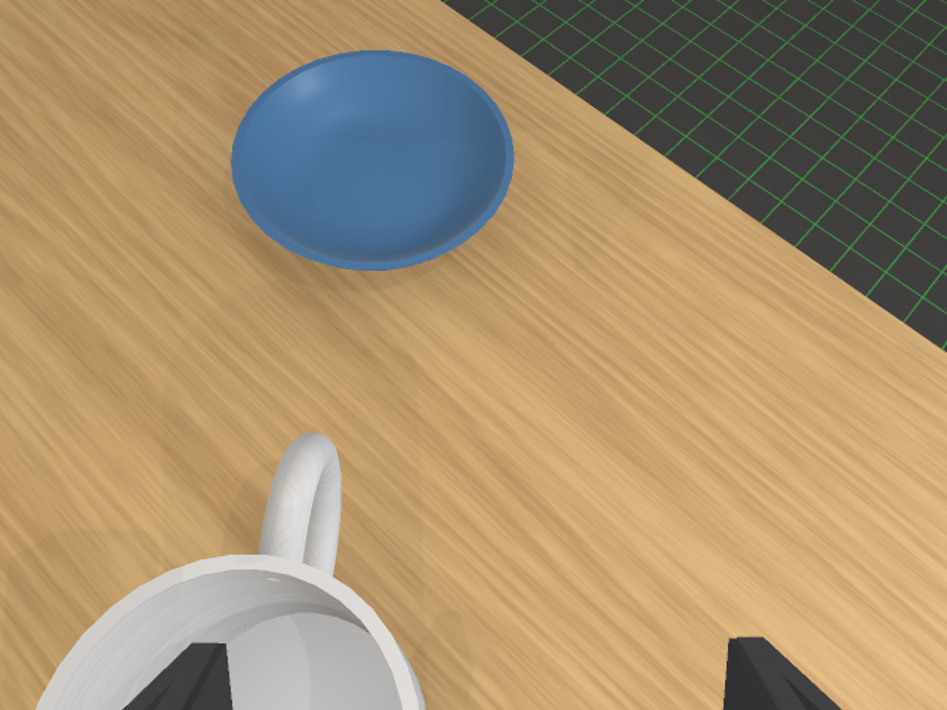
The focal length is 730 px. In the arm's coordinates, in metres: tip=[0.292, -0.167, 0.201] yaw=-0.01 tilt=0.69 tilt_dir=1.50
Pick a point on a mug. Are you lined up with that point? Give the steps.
Mug: pixel (253, 616)
Going straight down, the gripper lands at: (459, 696)
Offset right in the picture ≈ -0.056 m
Offset up in the picture ≈ 0.020 m
Picture right, in the arm's axes = (cos(yaw), sin(yaw)) = (cos(-0.01), sin(-0.01)) = (1.000, -0.010)
Picture up, in the arm's axes = (-sin(yaw), cos(yaw)) = (0.010, 1.000)
Move = offset right * picture right + offset up * picture up = -0.056 * (1.000, -0.010) + 0.020 * (0.010, 1.000) = (-0.056, 0.021) m
Goal = tip + move = (0.292, -0.167) + (-0.056, 0.021) = (0.236, -0.146) m
Distance to move = sqrt((-0.056)^2 + 0.021^2) = 0.060 m
Lined up (within 0.02 m)? 0.060 >= 0.02, so no
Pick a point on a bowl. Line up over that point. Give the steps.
Bowl: pixel (372, 160)
Going straight down, the gripper lands at: (459, 696)
Offset right in the picture ≈ -0.035 m
Offset up in the picture ≈ 0.190 m
Picture right, in the arm's axes = (cos(yaw), sin(yaw)) = (cos(-0.01), sin(-0.01)) = (1.000, -0.010)
Picture up, in the arm's axes = (-sin(yaw), cos(yaw)) = (0.010, 1.000)
Move = offset right * picture right + offset up * picture up = -0.035 * (1.000, -0.010) + 0.190 * (0.010, 1.000) = (-0.033, 0.190) m
Goal = tip + move = (0.292, -0.167) + (-0.033, 0.190) = (0.259, 0.023) m
Distance to move = sqrt((-0.033)^2 + 0.190^2) = 0.193 m
Lined up before the move (within 0.02 m)? 0.193 >= 0.02, so no
